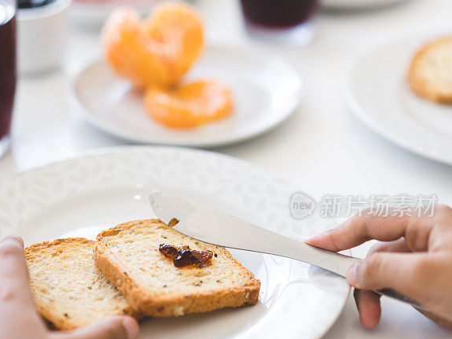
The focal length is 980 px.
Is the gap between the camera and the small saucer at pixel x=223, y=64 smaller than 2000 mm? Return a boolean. true
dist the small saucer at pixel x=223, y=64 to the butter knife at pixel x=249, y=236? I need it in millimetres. Around 290 mm, point to point.
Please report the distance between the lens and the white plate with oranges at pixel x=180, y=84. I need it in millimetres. Looks like 788 mm.
